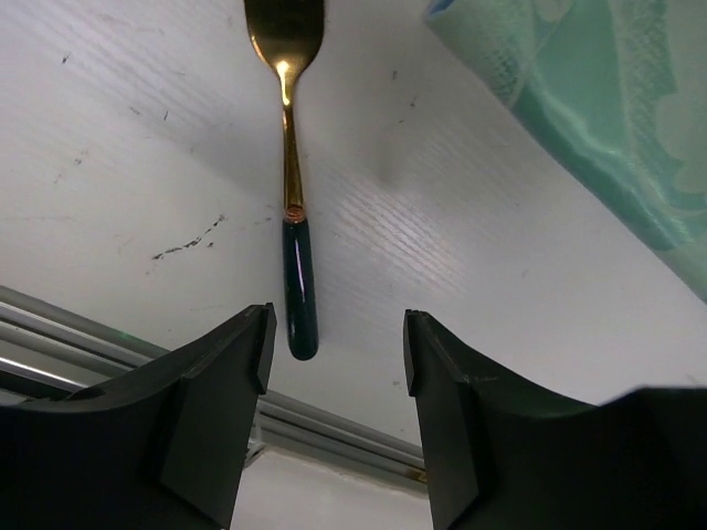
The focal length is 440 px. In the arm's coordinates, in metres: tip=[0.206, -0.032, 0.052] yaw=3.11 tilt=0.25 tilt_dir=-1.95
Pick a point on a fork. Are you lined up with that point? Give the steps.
Fork: at (291, 199)
Going straight down, the gripper lands at: (330, 244)
Offset right in the picture ≈ -0.014 m
Offset up in the picture ≈ 0.026 m
Picture right, in the arm's axes = (cos(yaw), sin(yaw)) = (cos(3.11), sin(3.11)) = (-1.000, 0.032)
Picture up, in the arm's axes = (-sin(yaw), cos(yaw)) = (-0.032, -1.000)
Move = offset right * picture right + offset up * picture up = -0.014 * (-1.000, 0.032) + 0.026 * (-0.032, -1.000) = (0.013, -0.026) m
Target = tip + move = (0.206, -0.032) + (0.013, -0.026) = (0.219, -0.058) m
Distance to move = sqrt(0.013^2 + (-0.026)^2) = 0.029 m
Lined up (within 0.02 m)? 0.029 >= 0.02, so no
